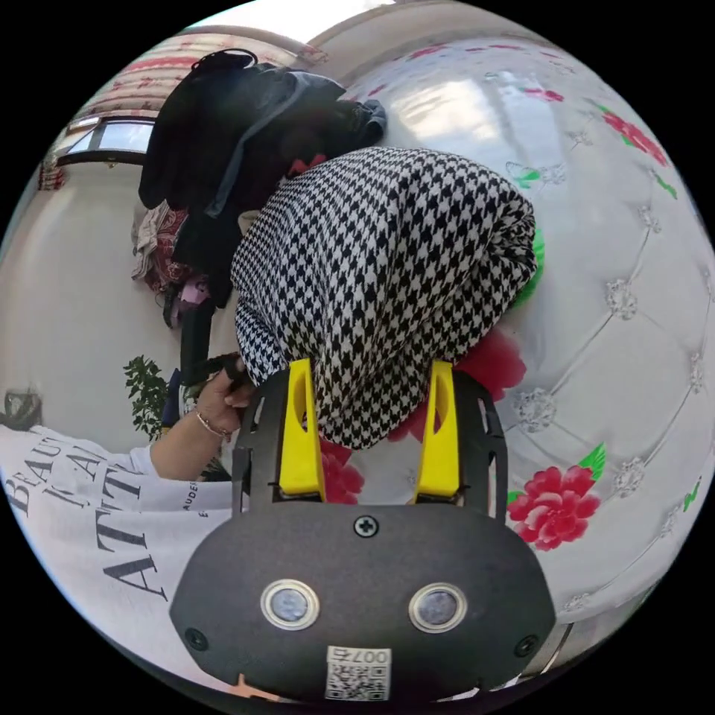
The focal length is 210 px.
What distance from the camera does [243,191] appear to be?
356mm

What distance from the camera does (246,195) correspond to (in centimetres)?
36.5

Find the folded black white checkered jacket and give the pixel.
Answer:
[387, 275]

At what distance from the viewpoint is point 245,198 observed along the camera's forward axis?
372 mm

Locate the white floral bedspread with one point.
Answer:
[640,313]
